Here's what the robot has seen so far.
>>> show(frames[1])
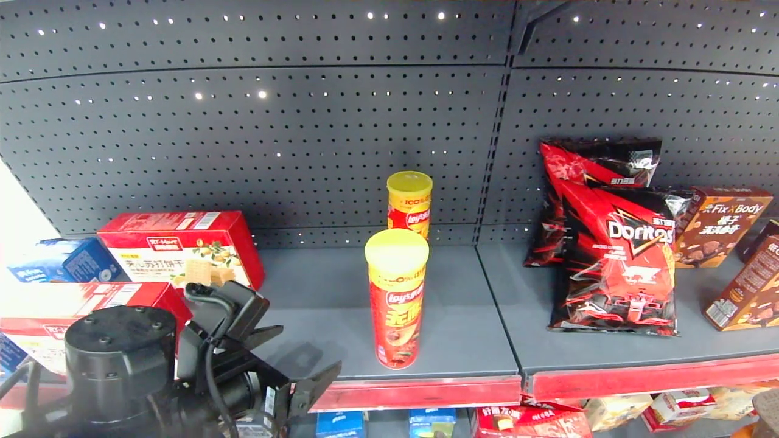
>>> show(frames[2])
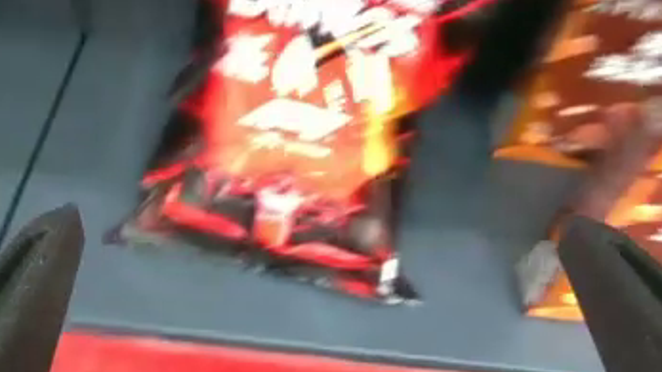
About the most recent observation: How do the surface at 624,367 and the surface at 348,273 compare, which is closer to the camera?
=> surface at 624,367
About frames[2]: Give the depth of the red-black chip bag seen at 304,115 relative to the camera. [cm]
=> 34.1
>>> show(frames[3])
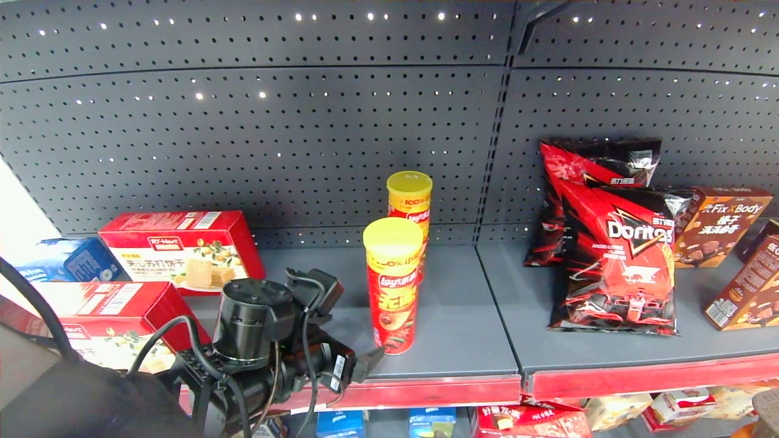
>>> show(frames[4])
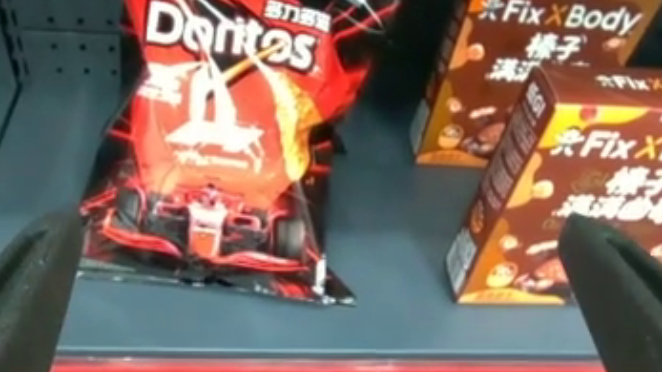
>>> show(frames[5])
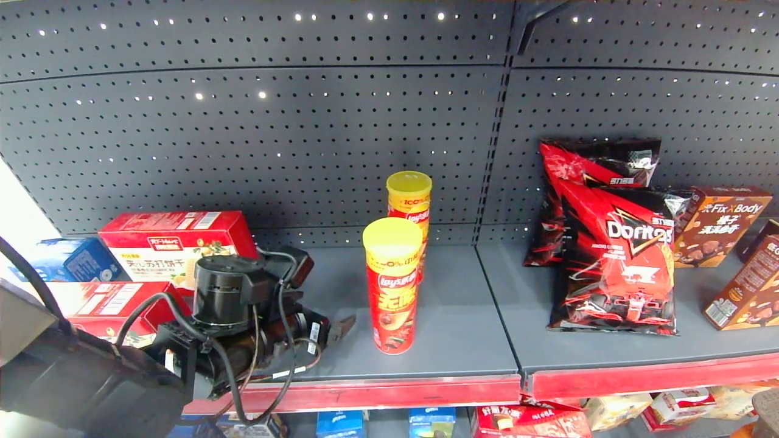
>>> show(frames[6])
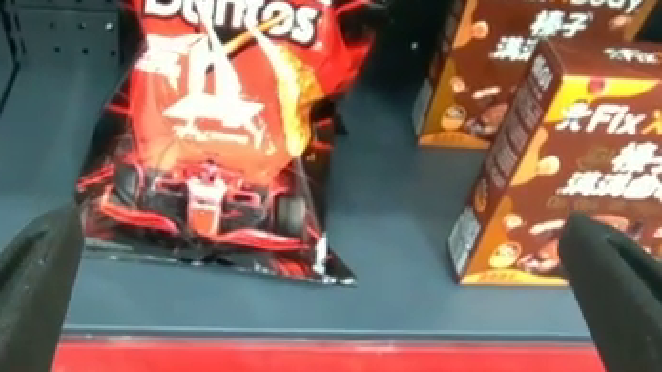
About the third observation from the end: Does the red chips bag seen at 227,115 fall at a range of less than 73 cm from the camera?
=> Yes.
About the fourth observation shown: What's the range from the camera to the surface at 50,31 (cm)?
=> 52.3
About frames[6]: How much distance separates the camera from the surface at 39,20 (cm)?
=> 52.0
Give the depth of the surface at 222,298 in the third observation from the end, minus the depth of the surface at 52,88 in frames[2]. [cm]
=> -7.4
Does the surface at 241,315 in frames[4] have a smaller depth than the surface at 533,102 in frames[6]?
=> No.
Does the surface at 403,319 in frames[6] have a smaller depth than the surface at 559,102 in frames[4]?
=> No.
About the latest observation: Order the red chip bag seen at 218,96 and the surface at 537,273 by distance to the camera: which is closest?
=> red chip bag seen at 218,96
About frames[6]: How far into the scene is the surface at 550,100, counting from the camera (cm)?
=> 33.0
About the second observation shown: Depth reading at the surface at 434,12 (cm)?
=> 34.8
